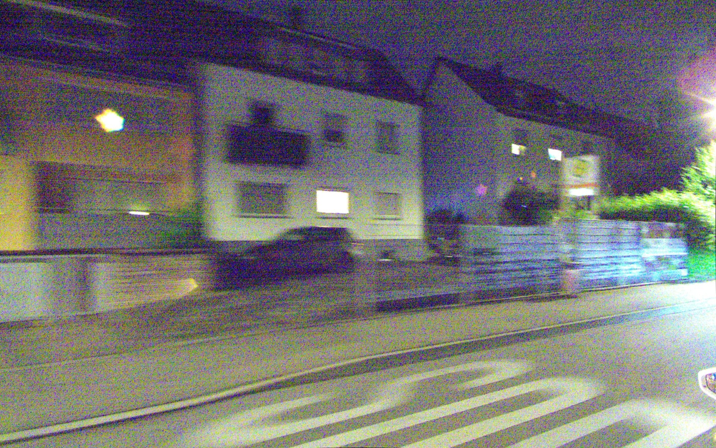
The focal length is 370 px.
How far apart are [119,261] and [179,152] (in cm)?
655

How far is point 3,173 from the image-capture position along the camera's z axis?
1082 cm

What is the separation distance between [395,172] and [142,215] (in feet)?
33.1

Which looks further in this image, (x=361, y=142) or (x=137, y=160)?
(x=361, y=142)

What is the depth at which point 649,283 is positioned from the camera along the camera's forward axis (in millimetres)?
10503

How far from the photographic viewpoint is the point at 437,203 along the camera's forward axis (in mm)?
23791

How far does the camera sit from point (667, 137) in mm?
22535

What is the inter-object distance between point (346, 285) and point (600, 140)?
23.7 metres

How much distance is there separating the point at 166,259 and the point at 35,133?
7462 mm

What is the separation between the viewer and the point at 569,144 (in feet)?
74.9

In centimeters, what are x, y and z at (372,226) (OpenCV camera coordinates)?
(53, -2, 1602)

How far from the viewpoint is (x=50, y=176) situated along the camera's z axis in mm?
12207

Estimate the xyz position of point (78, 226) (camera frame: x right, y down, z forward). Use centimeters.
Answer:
(-892, 1, 1161)

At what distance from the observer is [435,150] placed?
24096 mm

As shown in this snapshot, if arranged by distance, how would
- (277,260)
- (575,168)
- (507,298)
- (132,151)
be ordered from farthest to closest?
(132,151), (277,260), (575,168), (507,298)

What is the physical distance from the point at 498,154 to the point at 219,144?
14.2 metres

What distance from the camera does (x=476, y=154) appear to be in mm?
20858

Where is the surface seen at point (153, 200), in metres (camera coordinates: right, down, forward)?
(-7.74, -0.93, 13.70)

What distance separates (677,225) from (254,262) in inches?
563

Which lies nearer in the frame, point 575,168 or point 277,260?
point 575,168

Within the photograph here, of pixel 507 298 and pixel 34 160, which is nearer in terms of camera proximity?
pixel 507 298

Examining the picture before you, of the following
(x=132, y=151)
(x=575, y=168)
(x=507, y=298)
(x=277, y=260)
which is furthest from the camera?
(x=132, y=151)

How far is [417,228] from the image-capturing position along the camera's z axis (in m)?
17.1
